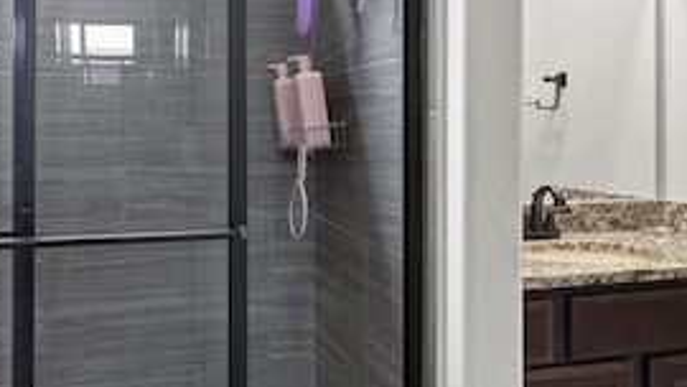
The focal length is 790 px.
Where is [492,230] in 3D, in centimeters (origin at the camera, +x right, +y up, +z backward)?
(29, -7, -154)

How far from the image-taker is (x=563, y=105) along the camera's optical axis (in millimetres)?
2657

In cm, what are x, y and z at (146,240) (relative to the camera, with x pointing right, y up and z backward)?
(-46, -11, -185)

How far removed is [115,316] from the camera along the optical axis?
83.5 inches

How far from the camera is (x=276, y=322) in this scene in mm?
2411

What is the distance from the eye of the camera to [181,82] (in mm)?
1983

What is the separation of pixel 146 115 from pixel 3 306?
1.94ft

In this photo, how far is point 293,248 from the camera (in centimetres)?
242

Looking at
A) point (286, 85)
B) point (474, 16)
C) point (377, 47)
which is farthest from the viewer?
point (286, 85)

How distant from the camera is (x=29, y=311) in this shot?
2.03 meters

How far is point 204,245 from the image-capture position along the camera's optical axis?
190 centimetres

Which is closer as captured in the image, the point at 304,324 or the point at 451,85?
the point at 451,85

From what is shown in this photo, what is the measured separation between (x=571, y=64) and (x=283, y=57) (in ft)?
3.38

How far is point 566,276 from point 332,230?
25.6 inches

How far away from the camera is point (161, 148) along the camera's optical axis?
80.7 inches

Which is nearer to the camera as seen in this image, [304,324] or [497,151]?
[497,151]

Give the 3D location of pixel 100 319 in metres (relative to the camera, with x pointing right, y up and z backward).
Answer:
(-0.64, -0.33, -2.10)

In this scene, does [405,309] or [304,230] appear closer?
[405,309]

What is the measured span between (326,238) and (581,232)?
923 mm

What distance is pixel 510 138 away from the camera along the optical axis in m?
1.54

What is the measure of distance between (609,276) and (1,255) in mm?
1509

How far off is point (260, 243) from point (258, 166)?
24 centimetres

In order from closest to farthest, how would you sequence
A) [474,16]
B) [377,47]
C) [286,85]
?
1. [474,16]
2. [377,47]
3. [286,85]
